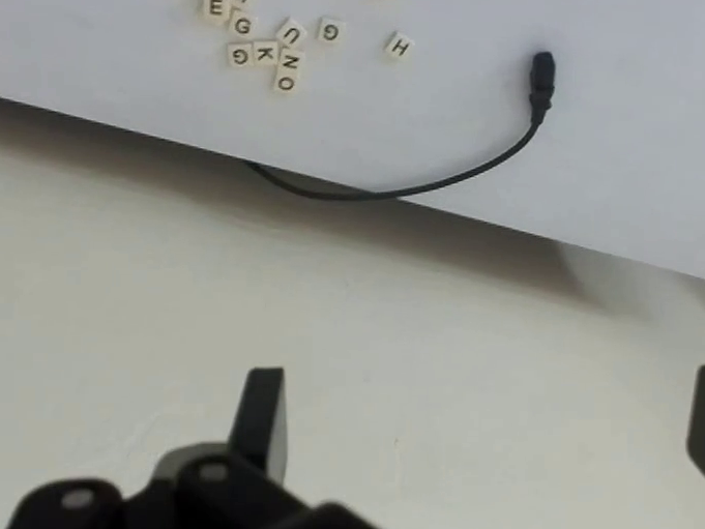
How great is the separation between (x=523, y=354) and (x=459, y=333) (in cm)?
7.1

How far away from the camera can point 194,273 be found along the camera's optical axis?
24.36 inches

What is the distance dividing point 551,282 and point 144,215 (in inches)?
17.76

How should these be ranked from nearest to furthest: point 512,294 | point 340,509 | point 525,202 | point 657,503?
point 340,509 → point 657,503 → point 525,202 → point 512,294

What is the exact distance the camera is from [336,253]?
72.1 cm

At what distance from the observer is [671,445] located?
729 mm

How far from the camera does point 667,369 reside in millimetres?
821

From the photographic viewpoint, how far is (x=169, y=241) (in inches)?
24.99

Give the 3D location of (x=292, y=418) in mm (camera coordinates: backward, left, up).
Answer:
(-557, 44, -114)

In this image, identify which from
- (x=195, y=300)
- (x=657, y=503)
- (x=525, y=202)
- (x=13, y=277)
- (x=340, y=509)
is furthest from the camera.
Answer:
(x=525, y=202)

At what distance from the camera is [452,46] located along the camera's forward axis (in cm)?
61.4

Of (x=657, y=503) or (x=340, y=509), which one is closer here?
(x=340, y=509)

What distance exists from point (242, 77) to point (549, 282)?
42.2 cm

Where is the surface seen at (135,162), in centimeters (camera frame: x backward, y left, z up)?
(-69.0, 19.6, 9.2)

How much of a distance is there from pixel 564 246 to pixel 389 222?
0.253 m

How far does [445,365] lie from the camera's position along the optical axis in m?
0.672

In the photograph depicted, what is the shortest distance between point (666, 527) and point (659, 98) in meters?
0.371

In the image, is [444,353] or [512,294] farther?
[512,294]

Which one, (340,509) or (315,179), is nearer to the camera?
(340,509)

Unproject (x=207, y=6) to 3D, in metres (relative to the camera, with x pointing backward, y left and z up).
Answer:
(-0.567, 0.106, 0.189)

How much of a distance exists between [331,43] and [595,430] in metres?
0.416

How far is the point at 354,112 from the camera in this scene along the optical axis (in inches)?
25.31

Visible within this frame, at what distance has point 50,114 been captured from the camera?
2.250 feet
